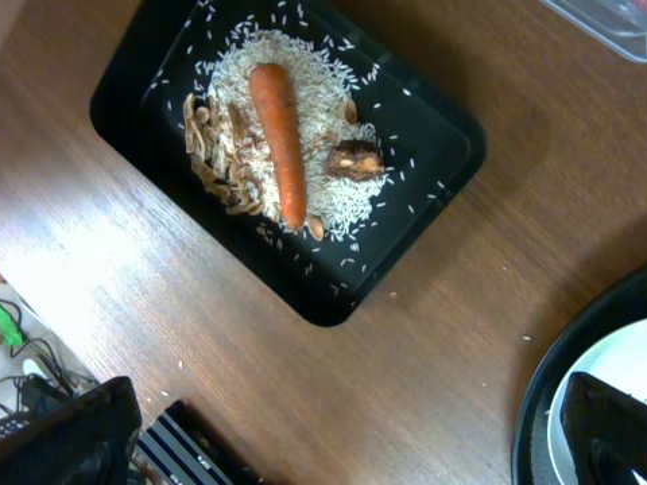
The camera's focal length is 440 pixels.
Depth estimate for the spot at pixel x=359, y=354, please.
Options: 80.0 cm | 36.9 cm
36.9 cm
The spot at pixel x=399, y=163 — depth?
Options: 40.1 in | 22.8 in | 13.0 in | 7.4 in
13.0 in
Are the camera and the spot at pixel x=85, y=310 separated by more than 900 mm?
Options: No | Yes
No
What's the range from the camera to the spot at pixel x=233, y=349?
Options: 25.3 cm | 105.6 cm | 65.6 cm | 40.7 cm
40.7 cm
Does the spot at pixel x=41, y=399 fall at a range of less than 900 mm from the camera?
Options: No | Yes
No
